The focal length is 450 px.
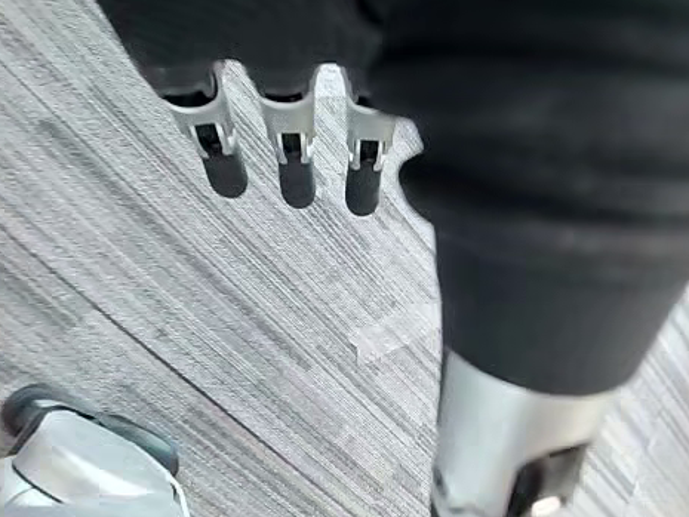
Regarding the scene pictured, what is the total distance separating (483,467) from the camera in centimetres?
8.3

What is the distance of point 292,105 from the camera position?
0.14 meters

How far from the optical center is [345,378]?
64.2 centimetres

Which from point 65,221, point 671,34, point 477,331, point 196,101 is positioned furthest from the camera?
point 65,221

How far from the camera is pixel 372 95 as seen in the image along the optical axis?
0.214ft

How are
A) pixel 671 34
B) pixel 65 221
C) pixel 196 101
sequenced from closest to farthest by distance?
pixel 671 34
pixel 196 101
pixel 65 221

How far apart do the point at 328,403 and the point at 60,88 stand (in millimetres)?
504

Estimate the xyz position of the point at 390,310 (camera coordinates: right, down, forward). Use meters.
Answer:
(0.072, 0.083, 0.696)

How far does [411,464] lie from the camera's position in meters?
0.68

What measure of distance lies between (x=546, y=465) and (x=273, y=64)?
0.291 feet

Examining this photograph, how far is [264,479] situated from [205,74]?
1.881 ft

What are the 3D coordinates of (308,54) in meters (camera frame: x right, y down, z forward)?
(-0.006, -0.034, 0.077)

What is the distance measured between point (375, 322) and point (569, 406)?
61.1 centimetres

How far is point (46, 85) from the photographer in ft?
1.67

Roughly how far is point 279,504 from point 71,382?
0.979 ft

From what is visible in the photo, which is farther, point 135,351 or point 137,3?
point 135,351

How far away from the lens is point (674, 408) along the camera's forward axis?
1.06 meters

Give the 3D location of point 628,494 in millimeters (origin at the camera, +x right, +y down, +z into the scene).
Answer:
(624, 517, 935)

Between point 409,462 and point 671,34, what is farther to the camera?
point 409,462

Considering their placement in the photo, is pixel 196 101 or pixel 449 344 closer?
pixel 449 344

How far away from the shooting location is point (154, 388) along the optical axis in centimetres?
51.9

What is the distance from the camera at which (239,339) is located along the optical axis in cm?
57.5
